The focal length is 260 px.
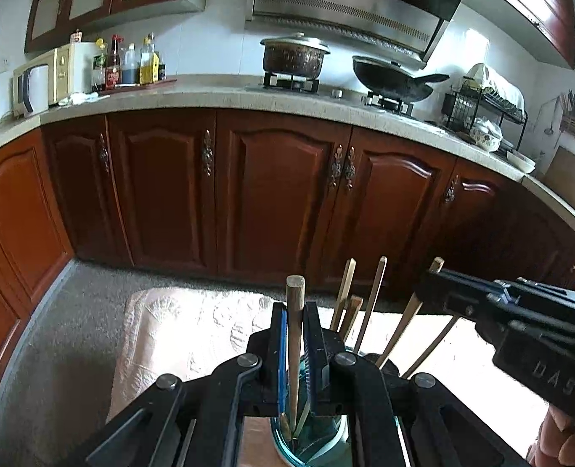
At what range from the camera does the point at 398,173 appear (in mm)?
785

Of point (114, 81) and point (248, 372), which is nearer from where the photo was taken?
point (248, 372)

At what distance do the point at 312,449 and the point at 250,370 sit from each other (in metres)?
0.19

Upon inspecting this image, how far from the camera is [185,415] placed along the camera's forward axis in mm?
59

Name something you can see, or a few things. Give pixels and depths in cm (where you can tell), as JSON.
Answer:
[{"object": "round wooden stick", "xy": [294, 303], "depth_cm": 11.4}, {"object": "grey carpet strip", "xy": [76, 303], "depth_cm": 86.1}, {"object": "microwave", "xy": [51, 77]}, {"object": "cloth-covered table", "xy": [190, 328], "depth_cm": 31.6}, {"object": "teal cup", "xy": [312, 455], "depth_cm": 17.2}, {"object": "wok", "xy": [391, 79], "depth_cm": 74.6}]

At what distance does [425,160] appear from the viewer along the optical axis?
75.3 centimetres

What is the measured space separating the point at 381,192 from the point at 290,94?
1.420 feet

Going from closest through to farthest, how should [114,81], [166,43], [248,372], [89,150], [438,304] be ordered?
1. [248,372]
2. [438,304]
3. [89,150]
4. [114,81]
5. [166,43]

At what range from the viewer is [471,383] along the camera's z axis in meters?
0.30

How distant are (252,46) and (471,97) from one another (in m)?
1.12

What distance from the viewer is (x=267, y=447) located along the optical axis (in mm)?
230

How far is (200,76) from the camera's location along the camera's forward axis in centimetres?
105.3

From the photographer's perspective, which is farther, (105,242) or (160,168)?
(105,242)

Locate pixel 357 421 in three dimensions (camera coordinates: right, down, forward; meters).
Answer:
(0.018, 0.048, 0.052)

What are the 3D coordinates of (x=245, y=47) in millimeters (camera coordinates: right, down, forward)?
(-206, -898, 999)

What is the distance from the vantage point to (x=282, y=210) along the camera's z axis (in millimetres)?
877

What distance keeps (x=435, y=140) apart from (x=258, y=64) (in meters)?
0.88

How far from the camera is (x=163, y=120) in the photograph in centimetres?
68.1
